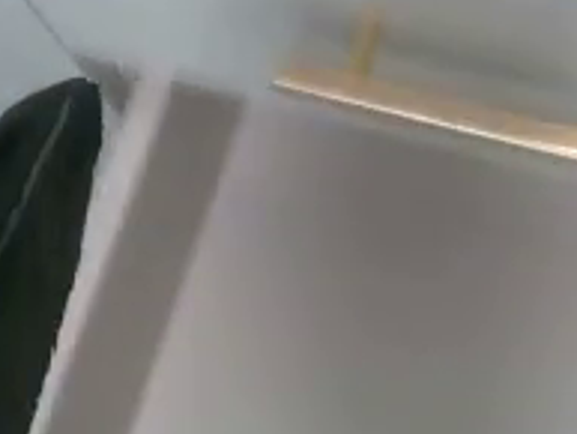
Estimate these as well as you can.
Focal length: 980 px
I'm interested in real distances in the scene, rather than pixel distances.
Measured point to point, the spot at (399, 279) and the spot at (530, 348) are 90 mm apart.
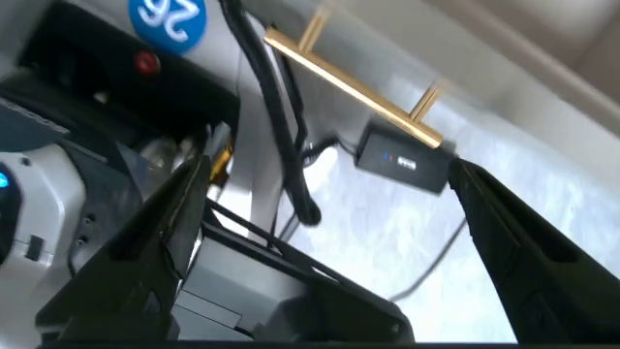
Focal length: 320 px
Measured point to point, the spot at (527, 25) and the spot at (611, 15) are 60 mm apart.
